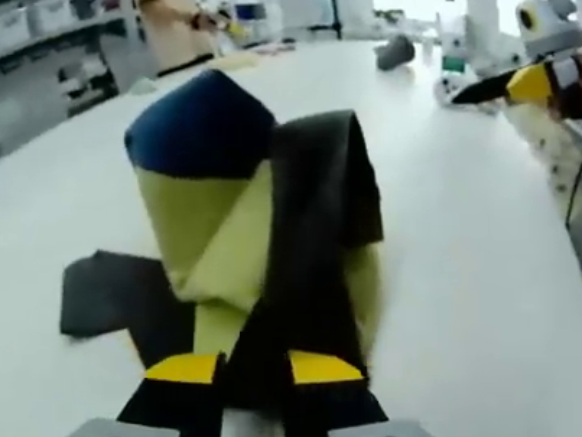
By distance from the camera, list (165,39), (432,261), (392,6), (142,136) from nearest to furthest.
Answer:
1. (142,136)
2. (432,261)
3. (165,39)
4. (392,6)

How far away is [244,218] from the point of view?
15.6 centimetres

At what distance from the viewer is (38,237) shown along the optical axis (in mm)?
261

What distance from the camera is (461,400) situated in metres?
0.120

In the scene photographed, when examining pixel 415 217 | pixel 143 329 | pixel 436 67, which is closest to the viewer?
pixel 143 329

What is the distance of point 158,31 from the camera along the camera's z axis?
1.134 metres

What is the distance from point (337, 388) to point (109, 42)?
3227 millimetres

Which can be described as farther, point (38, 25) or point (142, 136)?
point (38, 25)

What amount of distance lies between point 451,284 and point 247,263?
0.135m

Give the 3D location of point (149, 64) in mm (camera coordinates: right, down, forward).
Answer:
(-1027, -1175, 1925)

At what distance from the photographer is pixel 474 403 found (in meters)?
0.117

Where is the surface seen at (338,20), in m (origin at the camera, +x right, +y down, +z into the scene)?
(0.395, -1.417, 1.881)

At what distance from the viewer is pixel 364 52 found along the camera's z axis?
1.106 metres

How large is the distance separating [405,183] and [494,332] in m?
0.171

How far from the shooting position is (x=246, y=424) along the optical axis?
0.405 ft

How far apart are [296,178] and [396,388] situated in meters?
0.116

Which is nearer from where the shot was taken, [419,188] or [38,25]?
[419,188]

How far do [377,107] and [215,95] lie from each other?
0.415 m

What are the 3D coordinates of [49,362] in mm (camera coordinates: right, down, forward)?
(-157, 100, 142)

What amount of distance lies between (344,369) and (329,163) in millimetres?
74

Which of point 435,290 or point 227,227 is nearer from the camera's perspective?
point 227,227

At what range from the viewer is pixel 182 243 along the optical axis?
6.42 inches

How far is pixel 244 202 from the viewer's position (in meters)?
0.158
